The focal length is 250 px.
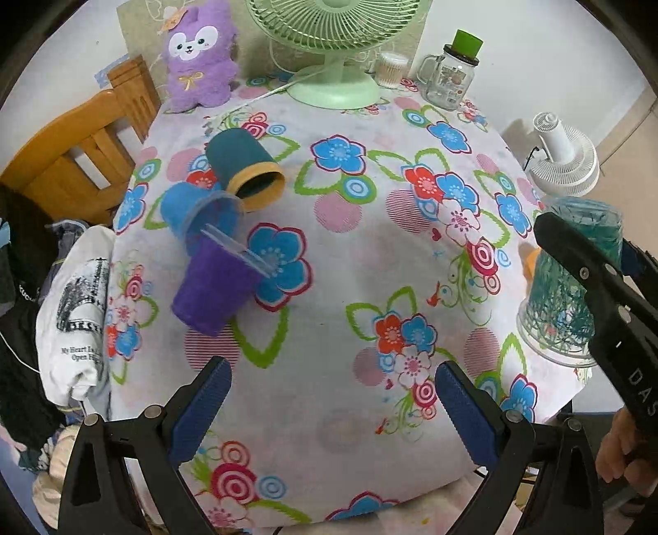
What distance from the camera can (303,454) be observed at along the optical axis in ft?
0.656

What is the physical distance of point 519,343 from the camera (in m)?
0.253

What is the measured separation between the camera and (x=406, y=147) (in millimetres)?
329

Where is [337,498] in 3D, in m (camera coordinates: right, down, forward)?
(0.006, 0.211, 0.186)

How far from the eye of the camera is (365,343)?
0.782 ft

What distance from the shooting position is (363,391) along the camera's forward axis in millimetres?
224

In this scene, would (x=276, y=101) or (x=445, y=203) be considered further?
(x=276, y=101)

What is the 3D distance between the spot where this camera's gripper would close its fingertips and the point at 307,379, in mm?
108

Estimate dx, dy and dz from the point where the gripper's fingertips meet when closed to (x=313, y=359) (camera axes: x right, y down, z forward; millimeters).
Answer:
(-17, 33, 99)

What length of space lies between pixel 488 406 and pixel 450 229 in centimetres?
26.7

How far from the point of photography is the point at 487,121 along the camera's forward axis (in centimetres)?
40.8

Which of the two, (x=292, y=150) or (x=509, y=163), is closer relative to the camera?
(x=292, y=150)

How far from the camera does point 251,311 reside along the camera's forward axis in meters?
0.238

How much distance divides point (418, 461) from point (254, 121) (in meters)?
0.502

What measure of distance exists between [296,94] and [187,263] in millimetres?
336

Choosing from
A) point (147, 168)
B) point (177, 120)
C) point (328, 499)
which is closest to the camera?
point (328, 499)

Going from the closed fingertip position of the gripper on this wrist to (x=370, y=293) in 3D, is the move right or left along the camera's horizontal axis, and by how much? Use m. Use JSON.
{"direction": "right", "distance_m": 0.040}

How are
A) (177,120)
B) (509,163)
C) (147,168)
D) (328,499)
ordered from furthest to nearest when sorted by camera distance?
(509,163) → (177,120) → (147,168) → (328,499)

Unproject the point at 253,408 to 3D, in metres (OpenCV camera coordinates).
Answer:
(-0.072, 0.115, 0.210)

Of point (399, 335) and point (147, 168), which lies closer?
point (399, 335)

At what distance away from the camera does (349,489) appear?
0.626ft

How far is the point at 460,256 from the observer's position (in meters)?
0.279

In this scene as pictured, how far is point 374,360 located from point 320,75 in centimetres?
45.9

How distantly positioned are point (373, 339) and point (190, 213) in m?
0.204

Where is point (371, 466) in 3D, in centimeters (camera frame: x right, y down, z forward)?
(3.9, 17.7, 20.1)

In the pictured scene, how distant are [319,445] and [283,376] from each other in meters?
0.076

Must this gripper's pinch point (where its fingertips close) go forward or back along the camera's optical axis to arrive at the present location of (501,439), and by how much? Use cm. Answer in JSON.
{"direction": "back", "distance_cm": 7.6}
